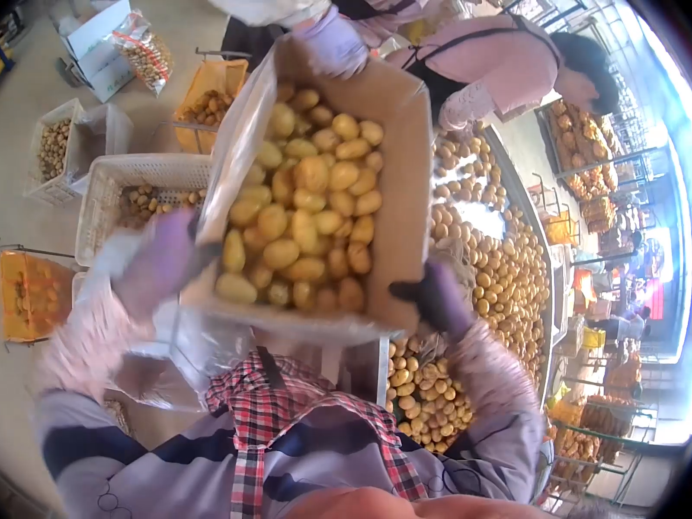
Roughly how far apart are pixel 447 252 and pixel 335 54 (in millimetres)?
498

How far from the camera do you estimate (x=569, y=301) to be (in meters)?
2.098

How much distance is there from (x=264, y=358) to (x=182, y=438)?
0.417 meters

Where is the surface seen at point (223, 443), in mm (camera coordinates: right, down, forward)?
(-117, 182, 194)

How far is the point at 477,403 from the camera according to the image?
1.010ft

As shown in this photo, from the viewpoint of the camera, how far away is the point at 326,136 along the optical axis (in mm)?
433

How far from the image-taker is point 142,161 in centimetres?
61.5

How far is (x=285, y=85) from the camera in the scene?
384 mm

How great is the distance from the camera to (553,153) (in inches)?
92.06

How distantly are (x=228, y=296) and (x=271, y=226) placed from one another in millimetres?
122

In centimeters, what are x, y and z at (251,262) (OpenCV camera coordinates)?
(-14.6, 0.5, 39.5)

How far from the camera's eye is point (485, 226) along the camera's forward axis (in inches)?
34.17

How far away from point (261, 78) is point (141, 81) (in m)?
1.504

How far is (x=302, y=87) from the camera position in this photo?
0.394 m

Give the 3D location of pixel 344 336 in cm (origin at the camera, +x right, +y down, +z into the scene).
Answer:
(-0.1, 8.4, 28.5)

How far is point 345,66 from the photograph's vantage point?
0.299m

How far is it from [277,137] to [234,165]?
172 mm
